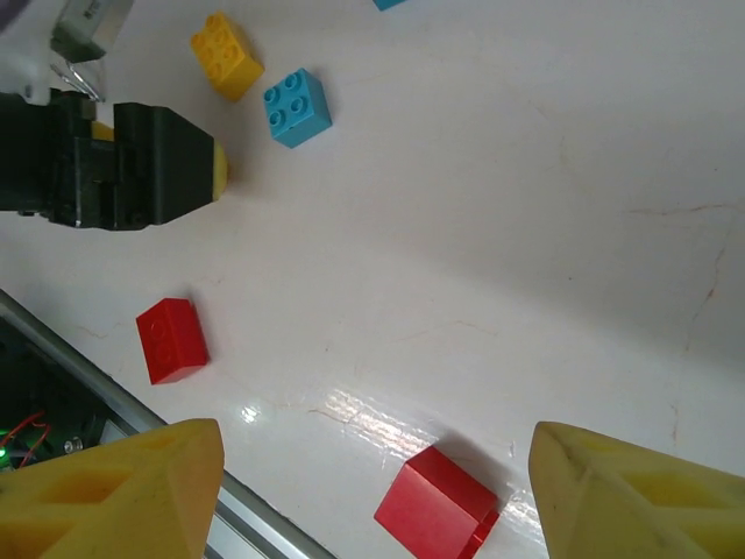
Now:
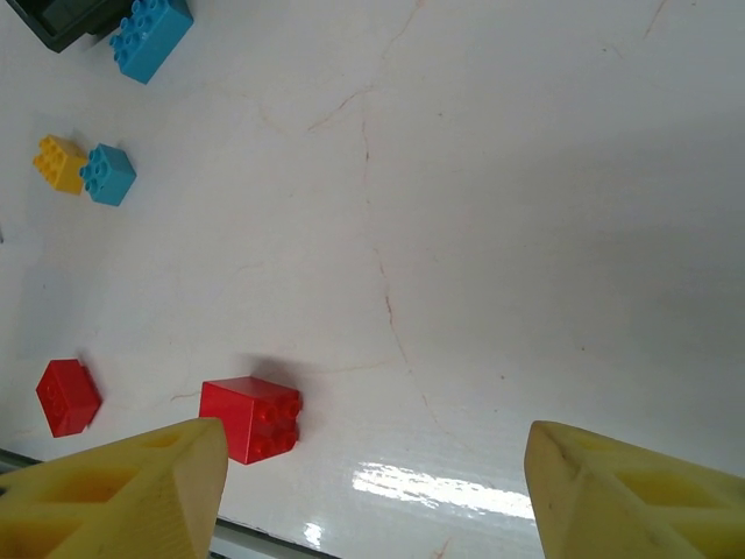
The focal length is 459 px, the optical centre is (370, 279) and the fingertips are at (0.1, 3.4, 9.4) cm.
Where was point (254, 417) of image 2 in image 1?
[469, 539]
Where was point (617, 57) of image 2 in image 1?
out of view
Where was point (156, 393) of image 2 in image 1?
[289, 392]
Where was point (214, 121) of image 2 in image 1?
[479, 118]
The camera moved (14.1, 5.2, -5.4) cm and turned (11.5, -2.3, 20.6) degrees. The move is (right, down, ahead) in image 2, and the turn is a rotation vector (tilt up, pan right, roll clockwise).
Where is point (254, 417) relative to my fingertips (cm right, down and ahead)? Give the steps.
Match in image 1: (469, 539)
Lens distortion: small
Corrected for the turn = (469, 539) rotated by (-11.5, 2.3, -20.6) degrees = (621, 614)
Parallax in x = 621 - 254 = 367 px
Pixels from centre = 621 - 370 = 251 px
Depth = (focal length * move right - pixels from centre * move ahead) / parallax = (459 * 14.1 - 251 * (-5.4)) / 367 = (6471.9 - (-1355.4)) / 367 = 7827.3 / 367 = 21.3 cm
Right of the camera = (x - centre x) * depth / focal length = (254 - 370) * 21.3 / 459 = -5.4 cm
Down from the camera = (y - centre y) * depth / focal length = (417 - 279) * 21.3 / 459 = 6.4 cm
From the fingertips = (right, down, depth) - fingertips = (-5.4, 6.4, 21.3) - (0.1, 3.4, 9.4) = (-5.5, 3.0, 11.9) cm
Between the fingers? no
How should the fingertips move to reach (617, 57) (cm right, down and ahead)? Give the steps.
Match in image 1: out of view, so can't triangulate
Depth by eye ~ 16.8 cm
Right of the camera ~ 9.2 cm
Down from the camera ~ -8.2 cm
From the fingertips = (right, down, depth) - fingertips = (9.2, -8.2, 16.8) - (0.1, 3.4, 9.4) = (9.1, -11.6, 7.4) cm
Between the fingers? no
